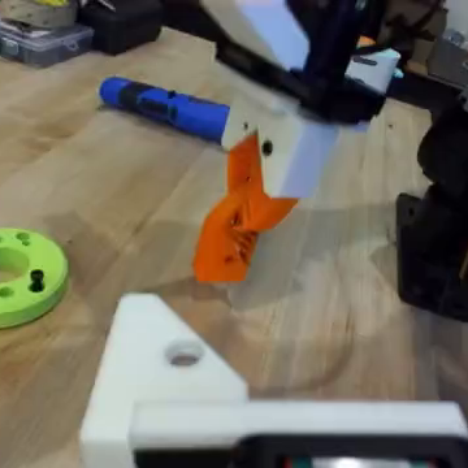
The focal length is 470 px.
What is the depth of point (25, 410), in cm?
27.7
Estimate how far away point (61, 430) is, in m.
0.272
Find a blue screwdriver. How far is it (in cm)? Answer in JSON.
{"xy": [165, 107], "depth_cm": 57.8}
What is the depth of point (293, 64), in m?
0.256
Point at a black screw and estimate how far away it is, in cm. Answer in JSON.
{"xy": [37, 278], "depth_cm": 32.3}
